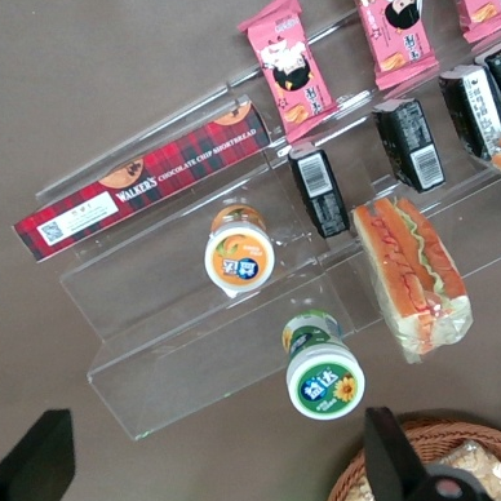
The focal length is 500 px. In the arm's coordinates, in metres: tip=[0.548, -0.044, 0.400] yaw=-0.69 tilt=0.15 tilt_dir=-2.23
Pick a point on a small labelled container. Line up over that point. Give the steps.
Small labelled container: at (239, 260)
Spot straight below the gripper: (241, 223)
Error right in the picture ≈ -0.002 m
Error up in the picture ≈ -0.028 m
Picture right, in the arm's axes = (cos(yaw), sin(yaw)) = (cos(-0.69), sin(-0.69)) = (0.771, -0.637)
Picture up, in the arm's axes = (-sin(yaw), cos(yaw)) = (0.637, 0.771)
Move = error right × picture right + error up × picture up = -0.002 × (0.771, -0.637) + (-0.028) × (0.637, 0.771) = (-0.019, -0.020) m
Target = tip + move = (0.548, -0.044) + (-0.019, -0.020) = (0.529, -0.064) m
Length of the move = √((-0.019)² + (-0.020)²) = 0.028 m
Lined up before the move (within 0.02 m)? 0.028 ≥ 0.02, so no
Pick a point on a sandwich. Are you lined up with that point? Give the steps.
Sandwich: at (417, 280)
Spot straight below the gripper: (241, 223)
Error right in the picture ≈ 0.120 m
Error up in the picture ≈ -0.026 m
Picture right, in the arm's axes = (cos(yaw), sin(yaw)) = (cos(-0.69), sin(-0.69)) = (0.771, -0.637)
Picture up, in the arm's axes = (-sin(yaw), cos(yaw)) = (0.637, 0.771)
Move = error right × picture right + error up × picture up = 0.120 × (0.771, -0.637) + (-0.026) × (0.637, 0.771) = (0.076, -0.096) m
Target = tip + move = (0.548, -0.044) + (0.076, -0.096) = (0.624, -0.140) m
Length of the move = √(0.076² + (-0.096)²) = 0.122 m
Lined up (within 0.02 m)? 0.122 ≥ 0.02, so no
